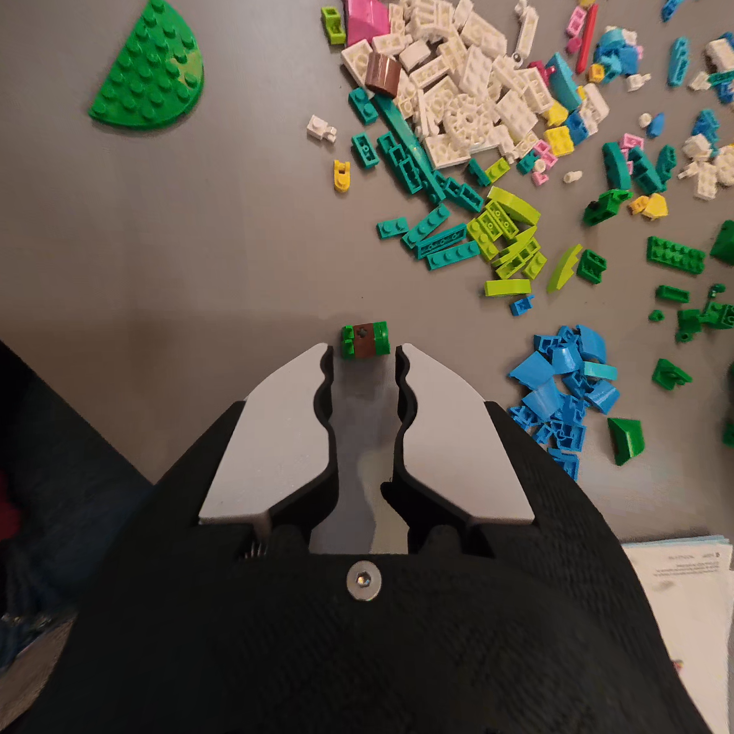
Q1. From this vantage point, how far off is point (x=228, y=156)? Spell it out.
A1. one hundred forty-six millimetres

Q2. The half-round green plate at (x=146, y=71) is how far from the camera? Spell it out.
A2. one hundred thirty-five millimetres

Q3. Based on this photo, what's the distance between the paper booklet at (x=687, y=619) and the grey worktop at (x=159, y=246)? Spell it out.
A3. three hundred seventy-four millimetres

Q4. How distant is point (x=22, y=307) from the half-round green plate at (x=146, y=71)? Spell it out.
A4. one hundred fourteen millimetres

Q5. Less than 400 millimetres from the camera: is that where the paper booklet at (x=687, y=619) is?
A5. yes

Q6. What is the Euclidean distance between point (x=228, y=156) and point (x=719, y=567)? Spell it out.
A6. three hundred eighty-four millimetres

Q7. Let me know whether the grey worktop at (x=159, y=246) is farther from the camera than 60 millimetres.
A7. yes

